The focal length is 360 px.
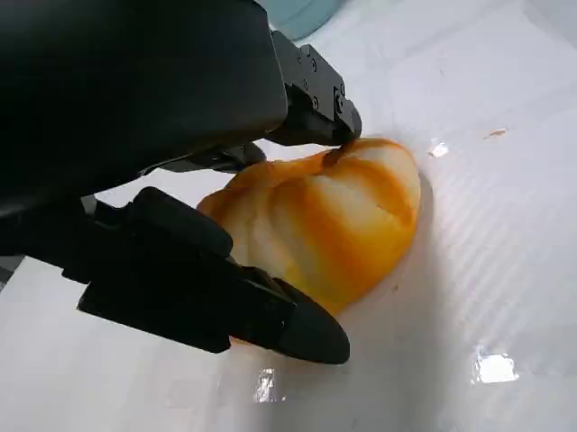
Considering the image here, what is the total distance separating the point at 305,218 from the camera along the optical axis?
124 millimetres

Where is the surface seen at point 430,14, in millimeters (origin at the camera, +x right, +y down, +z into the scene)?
(91, -136, 234)

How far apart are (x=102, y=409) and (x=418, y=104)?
24.0 centimetres

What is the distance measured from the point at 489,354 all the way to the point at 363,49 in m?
0.231

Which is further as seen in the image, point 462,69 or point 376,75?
point 376,75

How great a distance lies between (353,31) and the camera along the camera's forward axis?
29.6 cm

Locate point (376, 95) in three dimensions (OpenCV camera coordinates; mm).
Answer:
(50, -74, 215)

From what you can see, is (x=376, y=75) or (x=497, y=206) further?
(x=376, y=75)

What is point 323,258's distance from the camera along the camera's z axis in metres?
0.125

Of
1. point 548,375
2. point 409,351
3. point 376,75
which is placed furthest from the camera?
point 376,75

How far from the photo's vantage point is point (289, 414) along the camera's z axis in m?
0.130

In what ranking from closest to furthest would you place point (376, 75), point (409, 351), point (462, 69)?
point (409, 351) → point (462, 69) → point (376, 75)

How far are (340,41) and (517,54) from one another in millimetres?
166

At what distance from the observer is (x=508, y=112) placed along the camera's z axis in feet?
0.486

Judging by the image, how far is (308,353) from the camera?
0.107 metres

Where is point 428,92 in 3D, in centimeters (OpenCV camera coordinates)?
(7.2, -6.7, 18.8)

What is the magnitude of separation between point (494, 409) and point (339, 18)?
34.4 cm

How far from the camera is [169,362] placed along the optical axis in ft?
0.606

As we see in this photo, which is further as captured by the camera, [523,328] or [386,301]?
[386,301]

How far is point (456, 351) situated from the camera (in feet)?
0.356

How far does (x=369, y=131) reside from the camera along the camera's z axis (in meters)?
0.199

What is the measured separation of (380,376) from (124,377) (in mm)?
155
